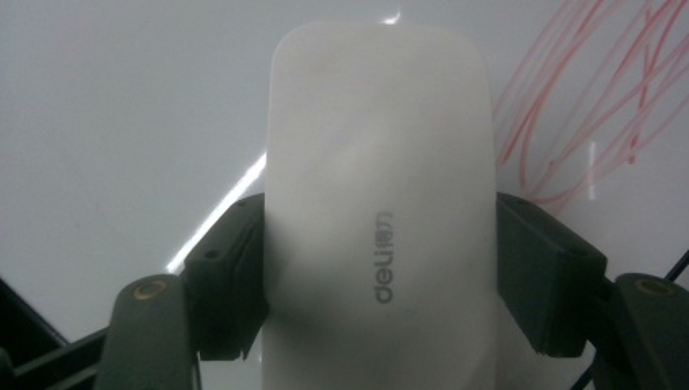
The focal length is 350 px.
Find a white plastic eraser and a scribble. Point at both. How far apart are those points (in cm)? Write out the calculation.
White plastic eraser: at (381, 294), depth ≈ 8.8 cm
Scribble: at (611, 44), depth ≈ 12.7 cm
Offset in the image plane ≈ 11.9 cm
Depth offset = 12.7 - 8.8 = 3.9 cm
Distance = √(offset in the image plane² + depth offset²) = √(11.9² + 3.9²) = 12.5 cm
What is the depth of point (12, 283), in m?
0.111
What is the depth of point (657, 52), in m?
0.128
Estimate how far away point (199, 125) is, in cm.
11.7
